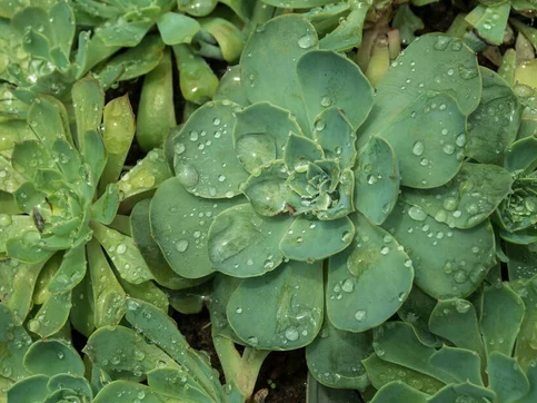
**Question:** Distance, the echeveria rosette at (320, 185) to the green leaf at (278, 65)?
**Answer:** around 5cm

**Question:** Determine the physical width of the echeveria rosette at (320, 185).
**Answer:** around 14cm

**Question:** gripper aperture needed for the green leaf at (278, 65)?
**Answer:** around 4cm

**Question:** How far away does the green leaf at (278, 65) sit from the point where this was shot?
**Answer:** around 43cm

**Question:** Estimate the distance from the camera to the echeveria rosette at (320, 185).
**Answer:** around 41cm

